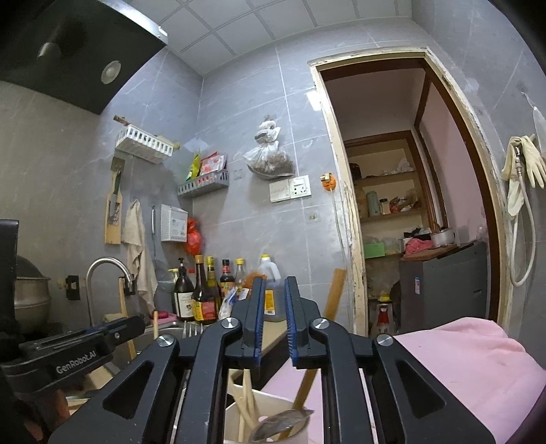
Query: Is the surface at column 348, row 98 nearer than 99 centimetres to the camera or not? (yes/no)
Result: no
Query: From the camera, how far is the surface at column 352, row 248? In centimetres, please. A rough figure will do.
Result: 73
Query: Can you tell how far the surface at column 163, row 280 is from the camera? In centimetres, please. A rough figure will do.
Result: 81
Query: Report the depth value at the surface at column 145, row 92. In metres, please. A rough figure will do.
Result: 0.77
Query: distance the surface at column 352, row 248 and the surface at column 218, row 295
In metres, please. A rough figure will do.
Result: 0.56
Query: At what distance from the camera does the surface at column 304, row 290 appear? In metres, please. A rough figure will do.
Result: 0.78
